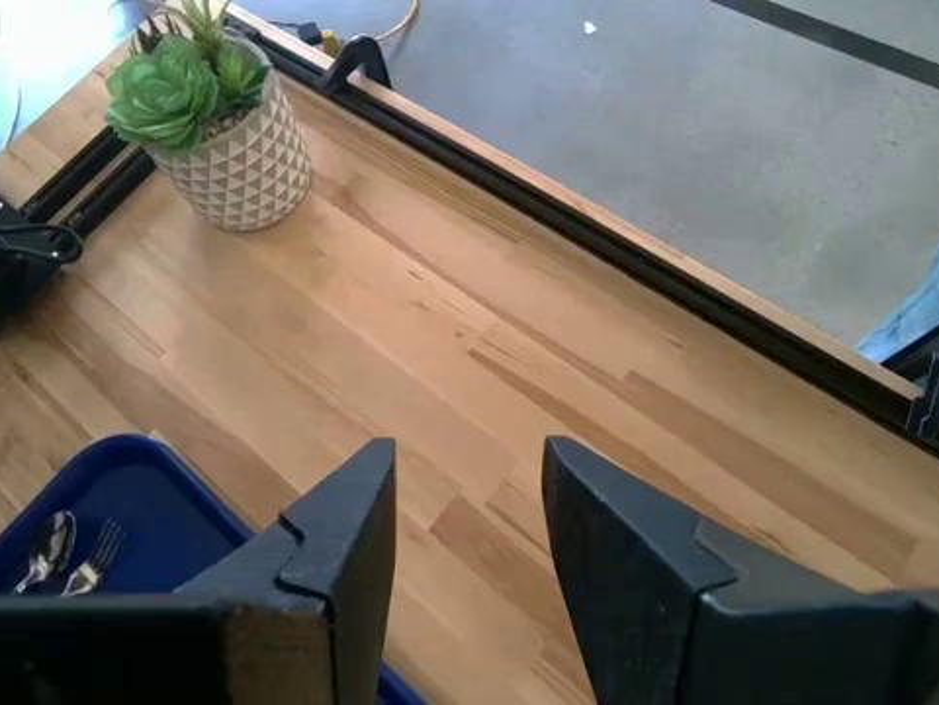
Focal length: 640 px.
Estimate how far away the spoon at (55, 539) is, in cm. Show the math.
True size ≈ 6.1 cm
Opposite edges: (38, 583), (66, 512)
Apparent size = sqrt((66 - 38)^2 + (583 - 512)^2) = 76 px
Distance = focal length * true size / apparent size = 640 * 6.1 / 76 = 51.4 cm
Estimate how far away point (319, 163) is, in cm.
65.2
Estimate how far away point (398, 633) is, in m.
0.476
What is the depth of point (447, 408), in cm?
53.5
